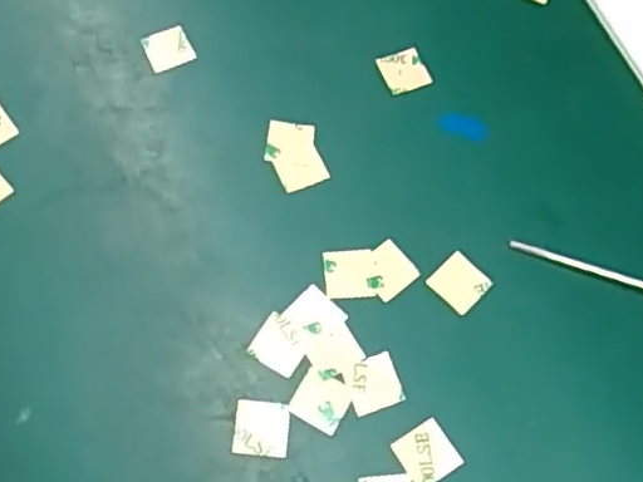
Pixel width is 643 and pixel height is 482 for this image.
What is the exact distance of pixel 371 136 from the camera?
0.27 metres

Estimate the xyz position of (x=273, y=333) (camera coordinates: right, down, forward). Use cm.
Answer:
(-1.5, 2.8, 23.5)

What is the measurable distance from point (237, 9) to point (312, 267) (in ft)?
0.33

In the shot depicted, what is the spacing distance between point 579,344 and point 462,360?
37 millimetres

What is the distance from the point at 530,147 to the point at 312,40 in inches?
3.31

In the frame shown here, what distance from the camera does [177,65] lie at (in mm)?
269

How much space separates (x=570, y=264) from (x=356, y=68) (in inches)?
3.82

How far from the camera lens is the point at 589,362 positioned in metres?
0.24

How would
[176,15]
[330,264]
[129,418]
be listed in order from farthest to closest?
[176,15]
[330,264]
[129,418]

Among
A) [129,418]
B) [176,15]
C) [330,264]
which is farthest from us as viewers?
[176,15]

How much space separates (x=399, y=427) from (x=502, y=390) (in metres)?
0.03

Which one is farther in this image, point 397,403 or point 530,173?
point 530,173

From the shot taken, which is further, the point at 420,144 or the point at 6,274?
the point at 420,144

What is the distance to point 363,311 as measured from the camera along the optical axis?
0.24 metres

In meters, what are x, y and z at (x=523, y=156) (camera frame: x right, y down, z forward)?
(0.068, -0.029, 0.268)

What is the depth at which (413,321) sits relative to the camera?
240mm

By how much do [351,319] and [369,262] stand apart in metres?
0.02

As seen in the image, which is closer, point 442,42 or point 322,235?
point 322,235

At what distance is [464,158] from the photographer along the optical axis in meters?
0.26

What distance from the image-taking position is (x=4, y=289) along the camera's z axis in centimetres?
23.7

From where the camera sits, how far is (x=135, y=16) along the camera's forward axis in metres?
0.28

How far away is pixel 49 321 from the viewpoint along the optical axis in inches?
9.22

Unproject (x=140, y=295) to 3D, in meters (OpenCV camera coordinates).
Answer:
(-0.056, 0.017, 0.239)
